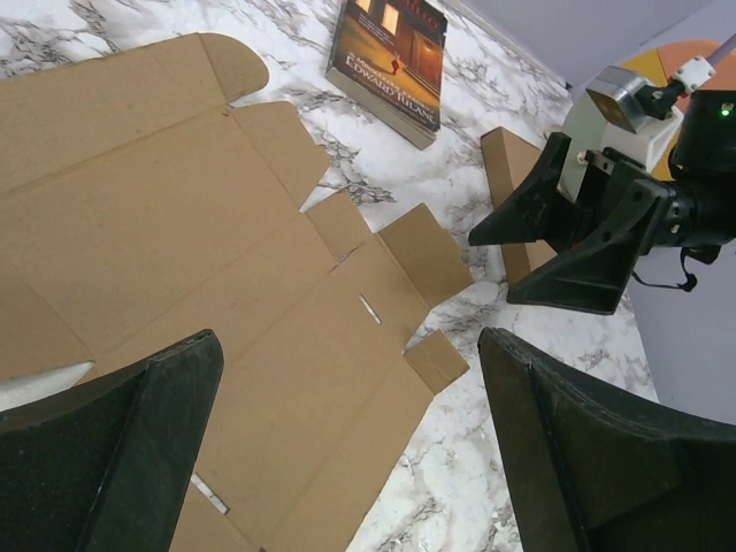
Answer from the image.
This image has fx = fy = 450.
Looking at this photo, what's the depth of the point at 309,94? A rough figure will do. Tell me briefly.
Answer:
Roughly 39 cm from the viewpoint.
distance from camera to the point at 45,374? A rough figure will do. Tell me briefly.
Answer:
Roughly 21 cm from the viewpoint.
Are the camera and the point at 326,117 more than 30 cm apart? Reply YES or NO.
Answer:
YES
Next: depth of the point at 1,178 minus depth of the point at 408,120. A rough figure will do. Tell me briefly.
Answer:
Roughly -22 cm.
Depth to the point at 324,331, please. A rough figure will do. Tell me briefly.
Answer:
That's 33 cm.
